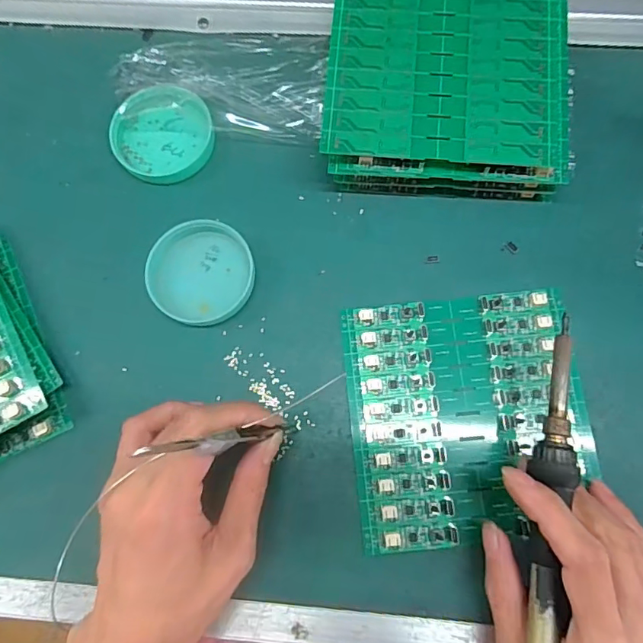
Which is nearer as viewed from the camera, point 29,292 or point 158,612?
point 158,612

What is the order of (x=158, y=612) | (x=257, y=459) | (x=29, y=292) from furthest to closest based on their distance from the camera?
(x=29, y=292) → (x=257, y=459) → (x=158, y=612)

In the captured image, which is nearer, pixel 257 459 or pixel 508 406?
pixel 257 459

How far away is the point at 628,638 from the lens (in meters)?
0.202

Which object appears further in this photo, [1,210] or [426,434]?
[1,210]

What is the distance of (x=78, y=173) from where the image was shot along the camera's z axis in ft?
1.107

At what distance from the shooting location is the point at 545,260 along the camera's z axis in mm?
309

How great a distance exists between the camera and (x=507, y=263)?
0.309 meters

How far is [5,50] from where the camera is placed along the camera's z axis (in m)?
0.367

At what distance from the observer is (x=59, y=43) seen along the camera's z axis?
36.4cm

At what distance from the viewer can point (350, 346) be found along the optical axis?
0.300 meters

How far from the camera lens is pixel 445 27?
303mm

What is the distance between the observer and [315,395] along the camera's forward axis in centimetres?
29.4

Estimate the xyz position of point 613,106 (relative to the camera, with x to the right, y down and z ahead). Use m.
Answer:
(0.199, -0.146, 0.336)

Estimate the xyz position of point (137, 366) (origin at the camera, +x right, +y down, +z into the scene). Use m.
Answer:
(-0.112, 0.027, 0.303)

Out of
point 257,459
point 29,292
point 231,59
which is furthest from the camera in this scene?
point 231,59

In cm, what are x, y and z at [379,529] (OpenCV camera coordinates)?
(3.2, 11.5, 27.4)

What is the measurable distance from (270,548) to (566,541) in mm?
147

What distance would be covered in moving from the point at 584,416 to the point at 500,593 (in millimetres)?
111

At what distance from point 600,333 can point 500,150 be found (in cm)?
12.4

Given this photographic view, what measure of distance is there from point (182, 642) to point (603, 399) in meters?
0.254

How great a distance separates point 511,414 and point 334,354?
109 mm

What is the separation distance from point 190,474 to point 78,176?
0.229m
